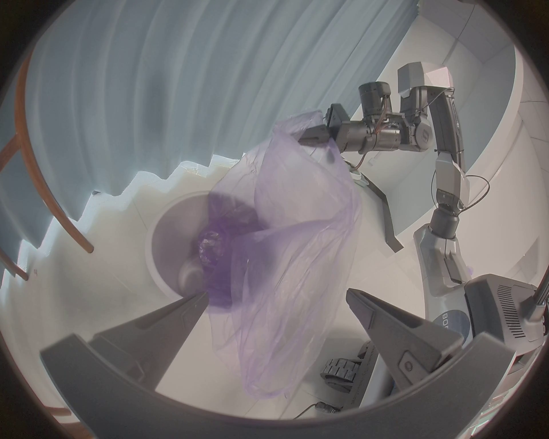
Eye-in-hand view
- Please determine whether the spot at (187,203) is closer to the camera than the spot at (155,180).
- yes
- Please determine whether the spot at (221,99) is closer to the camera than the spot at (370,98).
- no
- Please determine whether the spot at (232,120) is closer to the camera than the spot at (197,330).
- no
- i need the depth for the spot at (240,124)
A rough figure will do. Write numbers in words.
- six hundred twenty millimetres
